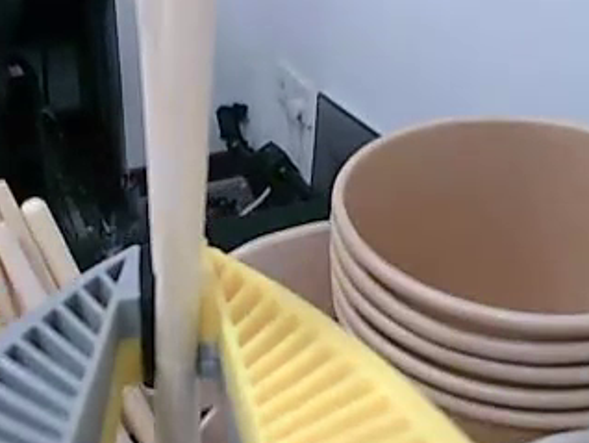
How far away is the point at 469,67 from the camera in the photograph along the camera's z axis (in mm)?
1086

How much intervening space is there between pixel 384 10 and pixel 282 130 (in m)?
0.467

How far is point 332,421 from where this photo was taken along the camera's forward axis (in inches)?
3.76

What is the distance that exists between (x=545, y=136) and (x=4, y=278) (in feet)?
0.455

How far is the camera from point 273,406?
0.099m

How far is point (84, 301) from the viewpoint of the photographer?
0.368ft

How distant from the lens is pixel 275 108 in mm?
1643

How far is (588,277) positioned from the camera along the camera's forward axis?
0.740 feet

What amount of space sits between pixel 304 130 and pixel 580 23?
71.1cm

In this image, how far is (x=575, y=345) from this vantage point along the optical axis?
0.561 ft

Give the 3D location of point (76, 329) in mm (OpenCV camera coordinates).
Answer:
(-27, 13, 106)

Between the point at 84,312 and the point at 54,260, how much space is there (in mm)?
93

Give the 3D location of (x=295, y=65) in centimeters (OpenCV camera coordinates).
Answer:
(0.3, -28.3, 152.0)

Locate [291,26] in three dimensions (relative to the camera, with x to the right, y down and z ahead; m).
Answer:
(-0.004, -0.350, 1.497)

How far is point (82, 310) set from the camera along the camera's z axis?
0.113 m

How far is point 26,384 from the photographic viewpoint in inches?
3.75
